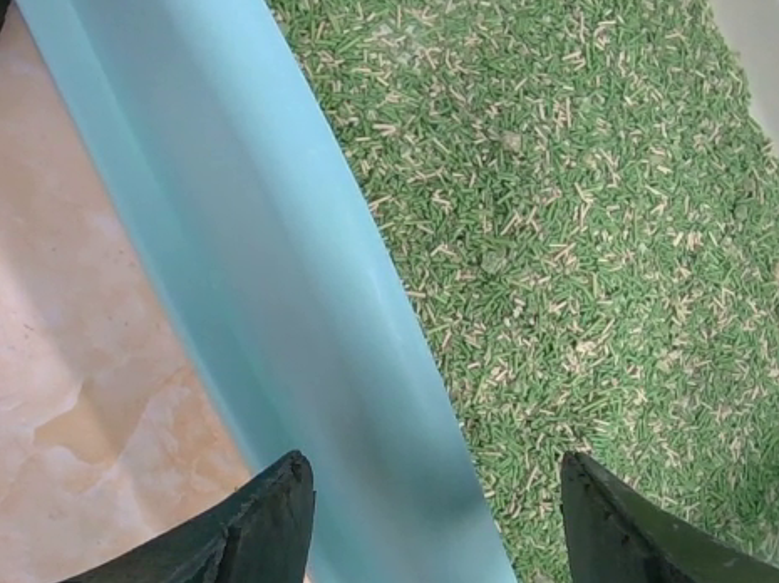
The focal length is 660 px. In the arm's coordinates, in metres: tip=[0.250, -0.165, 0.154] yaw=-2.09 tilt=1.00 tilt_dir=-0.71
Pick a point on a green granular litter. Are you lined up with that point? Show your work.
Green granular litter: pixel (568, 171)
Spot straight below the gripper: (438, 470)
Offset right in the picture ≈ 0.091 m
Offset up in the picture ≈ 0.128 m
Picture right, in the arm's axes = (cos(yaw), sin(yaw)) = (cos(-2.09), sin(-2.09)) = (-0.496, -0.868)
Picture up, in the arm's axes = (-sin(yaw), cos(yaw)) = (0.868, -0.496)
Move = offset right * picture right + offset up * picture up = 0.091 * (-0.496, -0.868) + 0.128 * (0.868, -0.496) = (0.066, -0.142) m
Target = tip + move = (0.250, -0.165) + (0.066, -0.142) = (0.316, -0.307) m
Length of the move = sqrt(0.066^2 + (-0.142)^2) = 0.157 m
Lined up (within 0.02 m)? 0.157 >= 0.02, so no
